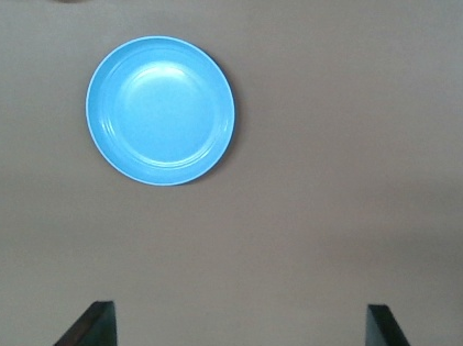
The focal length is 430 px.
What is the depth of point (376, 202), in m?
0.605
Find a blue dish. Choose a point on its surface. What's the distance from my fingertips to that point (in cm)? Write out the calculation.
Where the fingertips would meet: pixel (245, 314), depth ≈ 16.4 cm
Blue dish: pixel (158, 103), depth ≈ 57.9 cm
Forward = object depth - fingertip depth = 57.9 - 16.4 = 41.5 cm
Right of the fingertips ≈ -14.5 cm
Down from the fingertips ≈ -13.6 cm
Straight-line distance = sqrt(forward^2 + right^2 + down^2) = sqrt(41.5^2 + (-14.5)^2 + (-13.6)^2) = 46.0 cm
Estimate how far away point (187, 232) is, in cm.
61.9
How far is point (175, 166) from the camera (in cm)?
59.2
